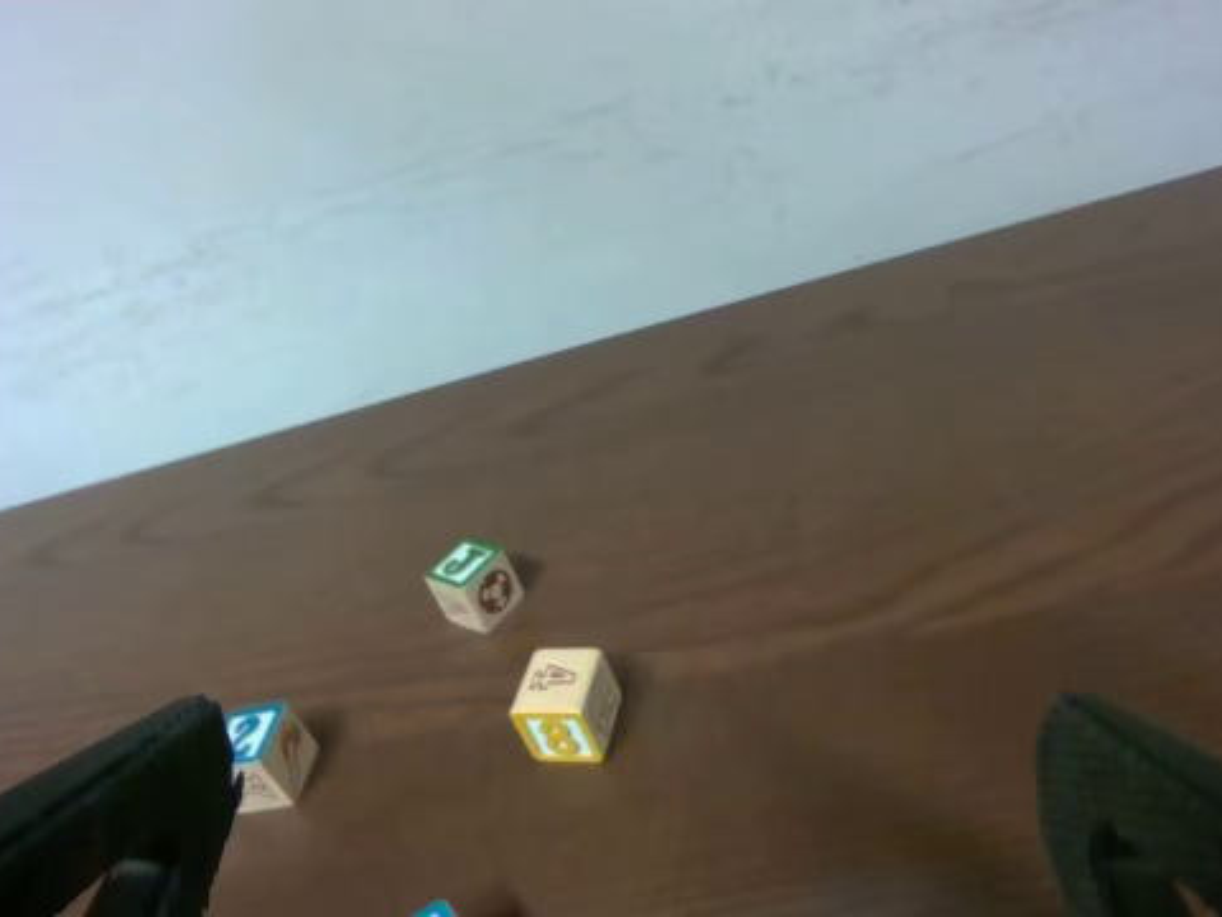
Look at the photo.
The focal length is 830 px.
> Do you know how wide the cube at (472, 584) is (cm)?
~4.0 cm
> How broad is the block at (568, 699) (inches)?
~1.7 in
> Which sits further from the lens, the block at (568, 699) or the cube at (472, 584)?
the cube
